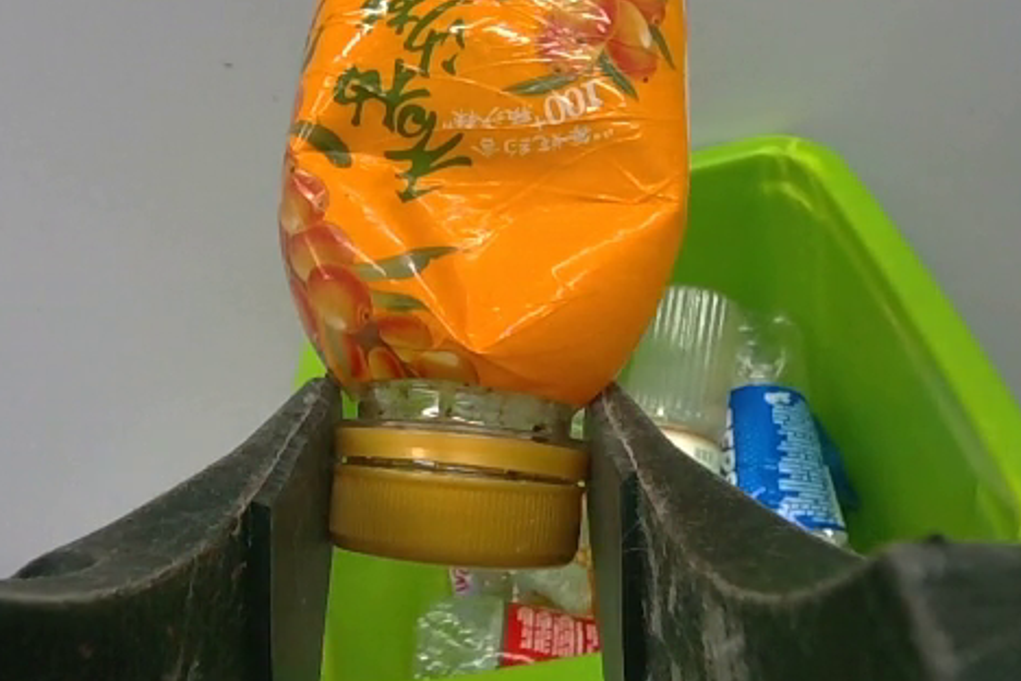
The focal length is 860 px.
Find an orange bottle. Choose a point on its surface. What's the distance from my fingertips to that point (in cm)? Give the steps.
Where the fingertips would meet: at (472, 400), depth ≈ 14.9 cm
Orange bottle: at (487, 171), depth ≈ 13.2 cm
Ahead = object depth - fingertip depth = 13.2 - 14.9 = -1.7 cm
Right of the fingertips ≈ 0.3 cm
Down from the fingertips ≈ -3.7 cm
Distance = √(ahead² + right² + down²) = √((-1.7)² + 0.3² + (-3.7)²) = 4.1 cm
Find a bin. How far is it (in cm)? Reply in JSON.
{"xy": [788, 236], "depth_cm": 48.8}
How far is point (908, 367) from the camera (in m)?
0.368
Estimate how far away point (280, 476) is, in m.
0.103
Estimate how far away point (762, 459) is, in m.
0.423
